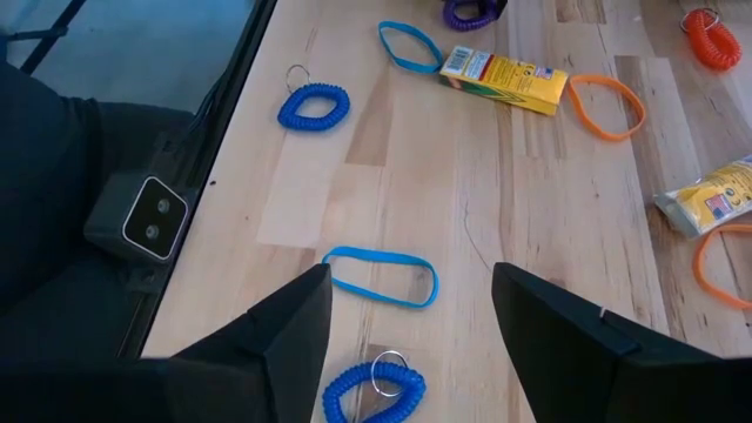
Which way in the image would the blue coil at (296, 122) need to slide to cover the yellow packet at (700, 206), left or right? Right
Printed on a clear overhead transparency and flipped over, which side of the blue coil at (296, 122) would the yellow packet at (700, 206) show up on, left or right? Left
